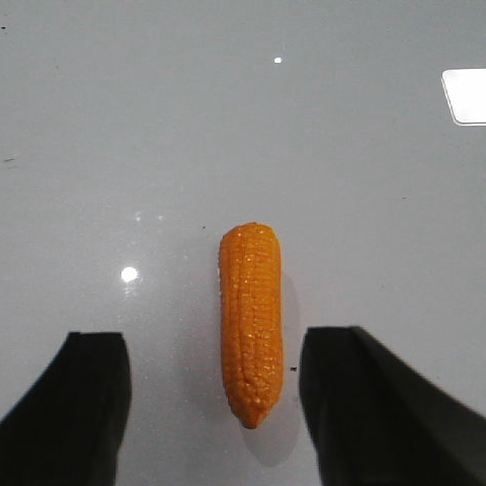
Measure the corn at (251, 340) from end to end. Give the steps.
True span ≈ 13.2 cm
Edge pixels: (250, 223), (253, 427)
Span in the image = √((253 − 250)² + (427 − 223)²) = 204 px
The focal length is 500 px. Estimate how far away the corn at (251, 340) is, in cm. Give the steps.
Distance from the camera = focal length × true span / span in the image = 500 × 13.2 / 204 = 32.4 cm
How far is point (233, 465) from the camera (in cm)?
30.3
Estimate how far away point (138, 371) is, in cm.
34.0
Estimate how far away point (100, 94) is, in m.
0.508
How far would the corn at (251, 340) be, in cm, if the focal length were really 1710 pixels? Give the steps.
Distance from the camera = focal length × true span / span in the image = 1710 × 13.2 / 204 = 110.6 cm
